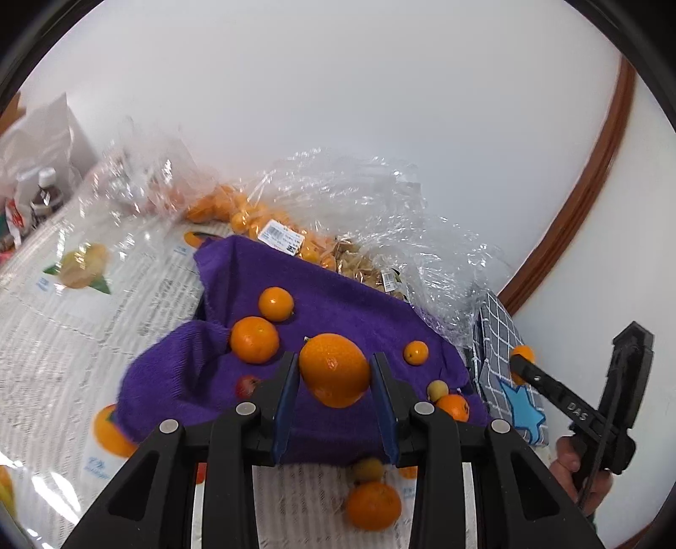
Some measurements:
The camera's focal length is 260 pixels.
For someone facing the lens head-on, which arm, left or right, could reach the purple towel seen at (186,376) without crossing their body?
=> right
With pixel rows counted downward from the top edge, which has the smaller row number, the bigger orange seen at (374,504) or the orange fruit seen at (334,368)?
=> the orange fruit
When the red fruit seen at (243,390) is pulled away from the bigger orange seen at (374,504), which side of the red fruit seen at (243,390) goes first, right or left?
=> left
